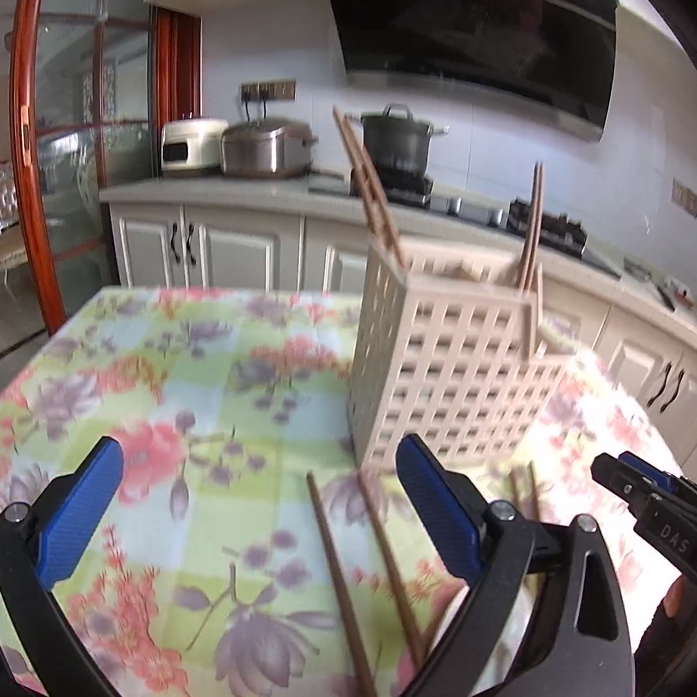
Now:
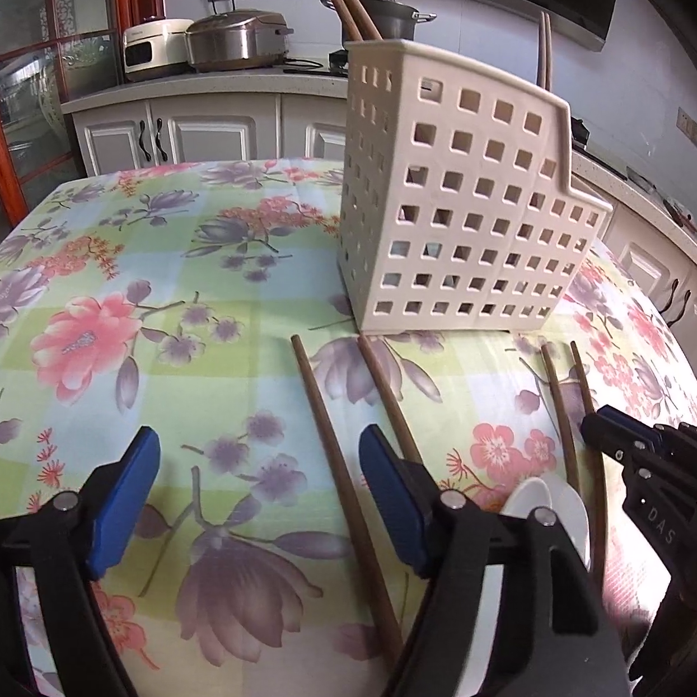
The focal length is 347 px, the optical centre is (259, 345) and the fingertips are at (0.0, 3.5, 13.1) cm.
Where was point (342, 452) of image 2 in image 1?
[339, 559]
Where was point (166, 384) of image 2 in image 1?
[210, 502]
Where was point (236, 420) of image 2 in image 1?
[263, 532]
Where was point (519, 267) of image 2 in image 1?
[487, 419]
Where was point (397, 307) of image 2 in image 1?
[388, 454]
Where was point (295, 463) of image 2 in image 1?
[304, 564]
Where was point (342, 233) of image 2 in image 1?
[351, 388]
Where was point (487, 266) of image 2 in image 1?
[461, 422]
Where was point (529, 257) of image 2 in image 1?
[496, 412]
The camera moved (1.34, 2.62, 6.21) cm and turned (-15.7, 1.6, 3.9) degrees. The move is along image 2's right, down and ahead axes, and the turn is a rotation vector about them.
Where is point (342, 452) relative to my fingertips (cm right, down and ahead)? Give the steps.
Same point in image 1: (339, 559)
Lens distortion: too large to triangulate
Depth ≈ 14.4 cm
Right of the camera ≈ 3.6 cm
Down from the camera ≈ 4.7 cm
From the fingertips = (right, down, depth) − fingertips = (3.6, 4.7, 14.4) − (0.0, 3.5, 13.1) = (3.6, 1.2, 1.3) cm
Between the fingers? maybe
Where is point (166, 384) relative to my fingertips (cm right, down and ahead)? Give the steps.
Same point in image 1: (210, 502)
Lens distortion: small
With the camera's turn undone = (210, 502) rotated by (15.7, -1.6, -3.9) degrees = (211, 401)
Shift in x = 211 − 166 = 45 px
Pixels from centre = 211 − 259 = -48 px
Depth = (focal length × move right − pixels from centre × move ahead) / shift = (347 × 1.34 − (-48) × 6.21) / 45 = (464.98 − (-298.08)) / 45 = 763.06 / 45 = 17.0 cm
Right of the camera ≈ -4.7 cm
Down from the camera ≈ 2.0 cm
From the fingertips = (right, down, depth) − fingertips = (-4.7, 2.0, 17.0) − (0.0, 3.5, 13.1) = (-4.7, -1.5, 3.9) cm
Between the fingers? no
